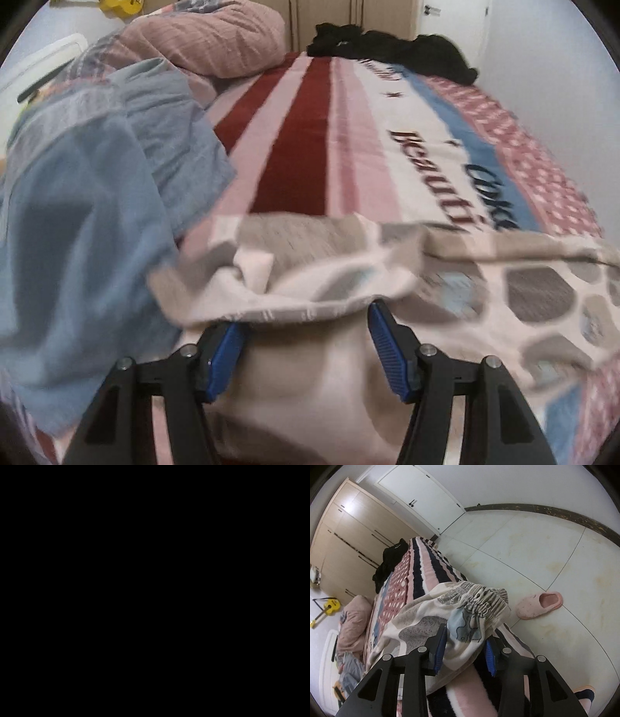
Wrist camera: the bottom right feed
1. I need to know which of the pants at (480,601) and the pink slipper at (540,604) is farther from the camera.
The pink slipper is the more distant one.
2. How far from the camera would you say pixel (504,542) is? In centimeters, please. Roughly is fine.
95 cm.
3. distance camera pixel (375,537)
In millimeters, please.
Somewhere near 1336 mm.
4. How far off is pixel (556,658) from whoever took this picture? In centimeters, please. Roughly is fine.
Depth: 35 cm.
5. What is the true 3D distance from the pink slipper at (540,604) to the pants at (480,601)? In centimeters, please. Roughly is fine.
roughly 51 cm
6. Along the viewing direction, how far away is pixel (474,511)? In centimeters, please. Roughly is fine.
The camera is 189 cm from pixel (474,511).
